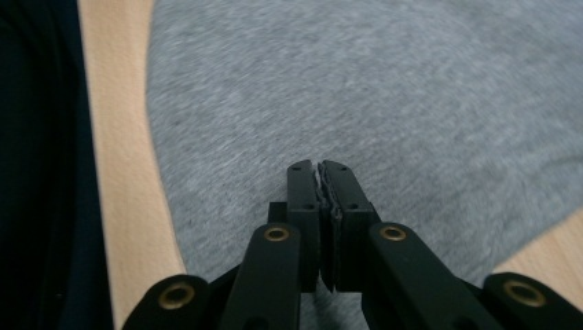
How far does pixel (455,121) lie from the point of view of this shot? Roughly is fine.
Approximately 168 mm
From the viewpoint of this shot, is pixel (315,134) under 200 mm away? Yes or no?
Yes
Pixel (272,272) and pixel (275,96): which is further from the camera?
Pixel (275,96)
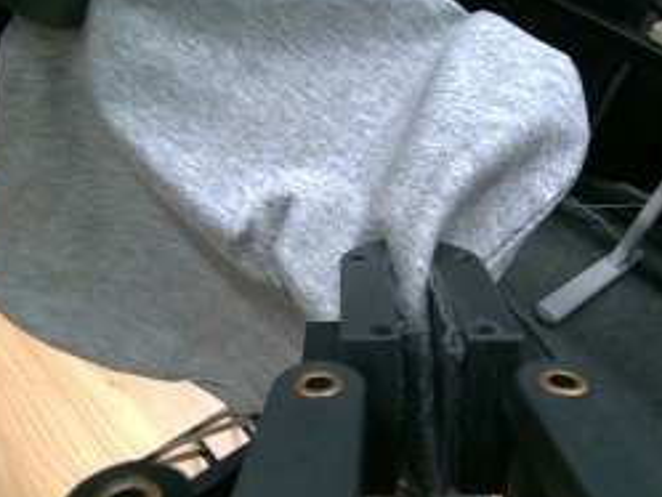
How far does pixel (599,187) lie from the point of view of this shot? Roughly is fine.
Approximately 1887 mm
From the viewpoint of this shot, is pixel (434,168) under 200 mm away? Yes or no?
Yes
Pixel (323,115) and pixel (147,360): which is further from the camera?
Pixel (147,360)
